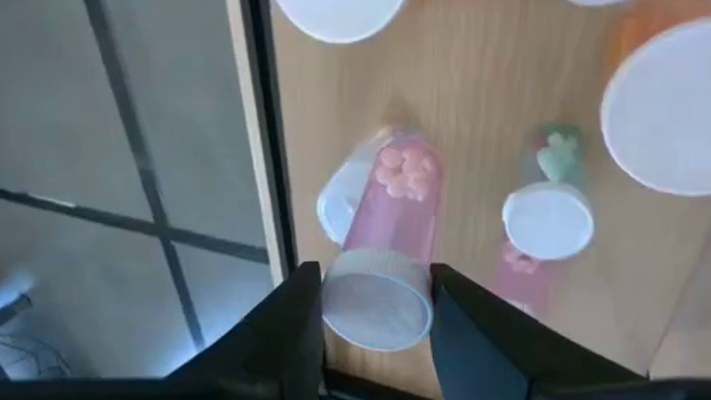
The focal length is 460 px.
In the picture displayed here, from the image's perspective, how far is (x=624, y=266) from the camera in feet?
0.709

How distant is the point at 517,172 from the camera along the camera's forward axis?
0.213 metres

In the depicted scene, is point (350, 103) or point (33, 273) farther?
point (33, 273)

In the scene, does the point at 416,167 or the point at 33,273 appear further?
the point at 33,273

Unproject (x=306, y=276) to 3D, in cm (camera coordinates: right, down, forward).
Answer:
(-1.0, 1.6, 9.6)

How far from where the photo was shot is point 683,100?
0.392ft

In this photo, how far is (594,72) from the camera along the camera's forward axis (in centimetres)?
18.1

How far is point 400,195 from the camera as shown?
0.435 ft

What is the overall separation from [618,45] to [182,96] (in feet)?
4.605

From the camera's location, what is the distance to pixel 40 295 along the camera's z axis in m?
2.498

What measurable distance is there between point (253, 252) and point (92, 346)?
162.4cm

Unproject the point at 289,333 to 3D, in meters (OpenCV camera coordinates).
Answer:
(-0.010, 0.020, 0.070)

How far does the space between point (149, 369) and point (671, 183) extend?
277.6 cm

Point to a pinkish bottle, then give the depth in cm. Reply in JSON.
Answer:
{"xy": [383, 250], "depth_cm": 10.6}

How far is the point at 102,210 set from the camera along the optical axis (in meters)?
1.871

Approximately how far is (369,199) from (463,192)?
10.5cm

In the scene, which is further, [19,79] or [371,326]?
[19,79]

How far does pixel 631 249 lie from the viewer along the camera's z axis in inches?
8.31
